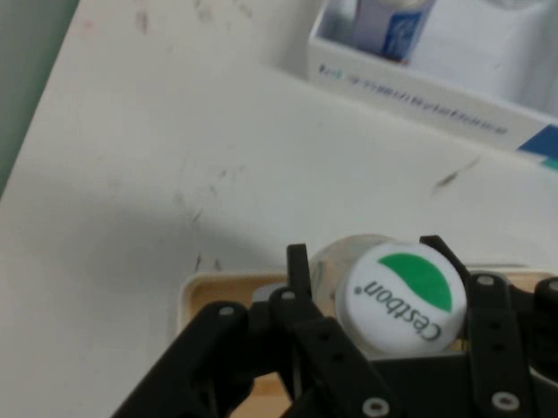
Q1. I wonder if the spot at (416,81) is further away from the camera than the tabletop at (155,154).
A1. Nope

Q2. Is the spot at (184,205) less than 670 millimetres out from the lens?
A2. Yep

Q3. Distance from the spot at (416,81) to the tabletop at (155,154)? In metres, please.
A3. 0.223

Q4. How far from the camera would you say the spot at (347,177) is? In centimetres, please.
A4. 45.4

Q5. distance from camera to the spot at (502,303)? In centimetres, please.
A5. 13.9

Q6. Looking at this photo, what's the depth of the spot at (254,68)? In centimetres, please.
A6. 47.5

